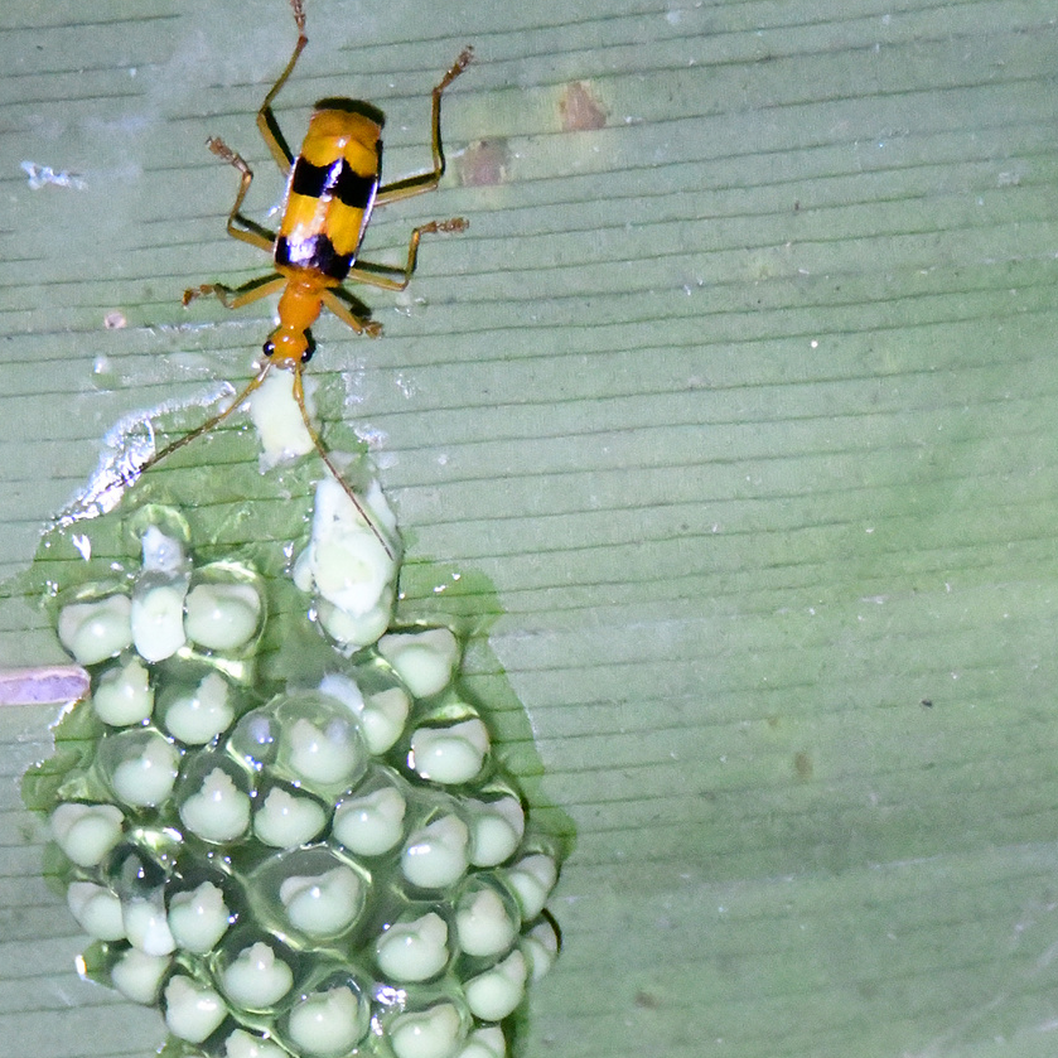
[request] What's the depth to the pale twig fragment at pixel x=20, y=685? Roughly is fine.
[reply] approx. 0.06 m
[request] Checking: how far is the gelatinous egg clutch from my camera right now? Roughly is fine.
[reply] approx. 0.06 m
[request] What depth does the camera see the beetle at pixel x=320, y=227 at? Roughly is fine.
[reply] approx. 0.06 m
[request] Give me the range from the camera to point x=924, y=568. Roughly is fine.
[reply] approx. 0.06 m
